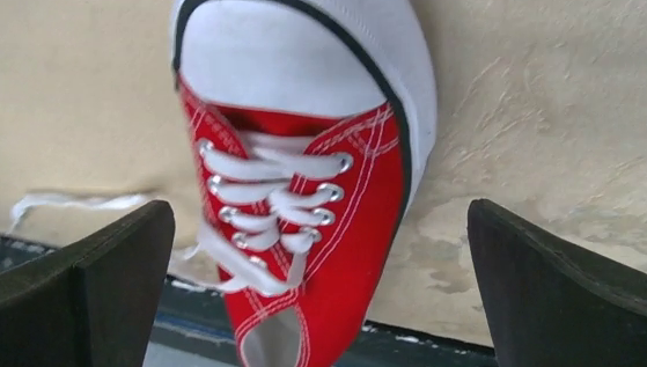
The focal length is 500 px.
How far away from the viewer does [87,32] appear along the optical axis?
0.212 metres

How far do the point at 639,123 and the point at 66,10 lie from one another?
8.91 inches

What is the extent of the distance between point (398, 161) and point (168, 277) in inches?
9.77

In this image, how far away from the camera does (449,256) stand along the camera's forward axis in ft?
0.842

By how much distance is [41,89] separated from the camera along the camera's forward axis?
0.815 ft

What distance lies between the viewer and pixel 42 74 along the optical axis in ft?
0.789

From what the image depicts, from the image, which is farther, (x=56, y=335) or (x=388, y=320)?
(x=388, y=320)

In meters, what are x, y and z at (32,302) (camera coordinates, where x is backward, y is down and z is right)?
(-0.080, 0.019, -0.046)

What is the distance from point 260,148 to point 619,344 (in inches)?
4.57

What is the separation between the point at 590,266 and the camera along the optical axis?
0.307 ft

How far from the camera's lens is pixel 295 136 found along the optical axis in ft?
0.528

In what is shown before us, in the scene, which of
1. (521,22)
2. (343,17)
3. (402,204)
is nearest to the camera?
(343,17)

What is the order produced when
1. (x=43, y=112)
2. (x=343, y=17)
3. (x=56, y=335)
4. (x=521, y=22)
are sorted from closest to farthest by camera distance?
(x=56, y=335) < (x=343, y=17) < (x=521, y=22) < (x=43, y=112)

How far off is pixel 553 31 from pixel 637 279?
9.7cm

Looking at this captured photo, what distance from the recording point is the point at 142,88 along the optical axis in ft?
0.749

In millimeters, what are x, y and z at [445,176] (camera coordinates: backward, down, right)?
(-217, -3, 52)

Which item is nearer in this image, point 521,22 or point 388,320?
point 521,22

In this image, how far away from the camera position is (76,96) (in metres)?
0.245

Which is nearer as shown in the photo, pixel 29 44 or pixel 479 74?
pixel 479 74

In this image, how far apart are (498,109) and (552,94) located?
0.019 metres

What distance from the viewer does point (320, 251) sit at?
7.62 inches

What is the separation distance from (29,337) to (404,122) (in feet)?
0.377

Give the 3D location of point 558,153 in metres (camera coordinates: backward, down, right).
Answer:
(-0.191, -0.012, 0.090)
